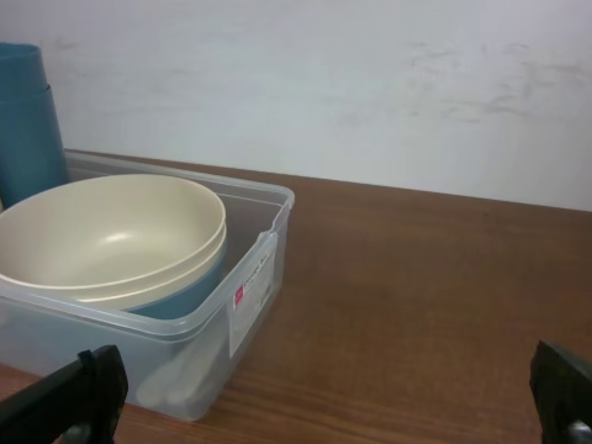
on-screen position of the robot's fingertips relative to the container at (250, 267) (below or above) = below
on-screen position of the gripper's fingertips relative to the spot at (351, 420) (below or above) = above
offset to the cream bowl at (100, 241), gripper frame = 20.7 centimeters to the left, 10.2 centimeters down and 25.9 centimeters forward
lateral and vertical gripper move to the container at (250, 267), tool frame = 4.6 centimeters to the left and 6.9 centimeters down
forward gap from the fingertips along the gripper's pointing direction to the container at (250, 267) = 16.0 centimeters
